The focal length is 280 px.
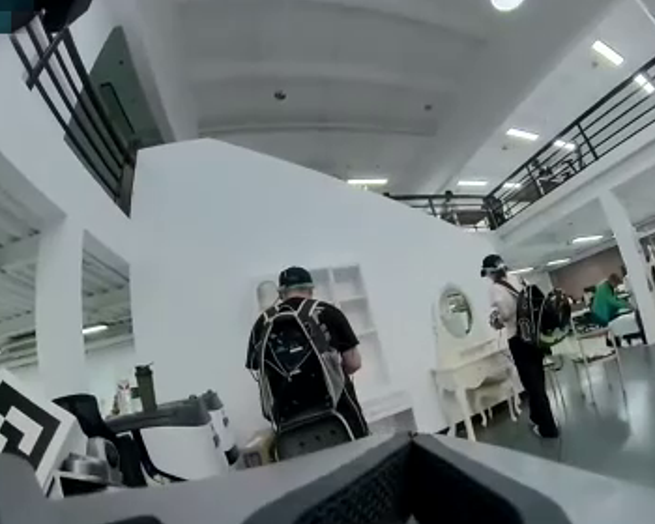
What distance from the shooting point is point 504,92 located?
185.64 inches

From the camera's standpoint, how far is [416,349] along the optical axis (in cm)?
262.3

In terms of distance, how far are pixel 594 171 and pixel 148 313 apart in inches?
228.13

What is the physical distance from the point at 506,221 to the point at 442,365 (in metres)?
3.97

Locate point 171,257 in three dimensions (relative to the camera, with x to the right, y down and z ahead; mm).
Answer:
(-1515, -71, 2752)

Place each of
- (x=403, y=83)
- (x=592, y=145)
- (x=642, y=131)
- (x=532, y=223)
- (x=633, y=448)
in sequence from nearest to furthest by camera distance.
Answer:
(x=633, y=448)
(x=642, y=131)
(x=592, y=145)
(x=532, y=223)
(x=403, y=83)

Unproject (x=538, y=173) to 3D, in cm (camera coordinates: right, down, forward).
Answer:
(399.0, -193.1, 450.3)

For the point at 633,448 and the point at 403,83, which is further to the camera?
the point at 403,83

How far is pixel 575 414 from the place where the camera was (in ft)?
5.44

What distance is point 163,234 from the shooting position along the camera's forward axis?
9.298ft

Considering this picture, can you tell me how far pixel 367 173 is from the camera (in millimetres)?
8681

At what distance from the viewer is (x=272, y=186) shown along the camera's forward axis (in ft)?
10.25

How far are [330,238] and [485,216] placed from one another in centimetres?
470.1

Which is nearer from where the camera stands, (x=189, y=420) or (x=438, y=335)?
(x=189, y=420)

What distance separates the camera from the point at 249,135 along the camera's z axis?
22.093ft

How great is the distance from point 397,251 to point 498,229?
3579 mm

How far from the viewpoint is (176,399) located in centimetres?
228.2

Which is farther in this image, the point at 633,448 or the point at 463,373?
the point at 463,373

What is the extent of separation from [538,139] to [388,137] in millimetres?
4307

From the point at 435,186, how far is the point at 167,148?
6.98 m

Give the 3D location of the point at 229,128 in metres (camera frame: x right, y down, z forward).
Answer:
(-2.315, -3.021, 6.439)

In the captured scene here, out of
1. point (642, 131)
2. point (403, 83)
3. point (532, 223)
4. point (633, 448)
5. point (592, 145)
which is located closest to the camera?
point (633, 448)

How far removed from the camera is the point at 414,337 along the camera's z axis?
8.737 ft
